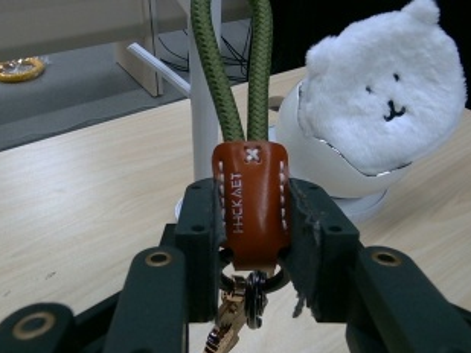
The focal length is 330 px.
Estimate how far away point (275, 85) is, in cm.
54.6
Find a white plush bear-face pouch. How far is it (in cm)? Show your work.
Position in the image: (383, 89)
Endpoints: (299, 124), (459, 64)
Size in pixels = √((459 - 299)² + (124 - 64)²) = 171 px
Actual size ≈ 14.2 cm
Depth = focal length × actual size / size in pixels = 330 × 14.2 / 171 = 27.4 cm
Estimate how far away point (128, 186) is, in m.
0.353
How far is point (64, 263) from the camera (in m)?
0.280
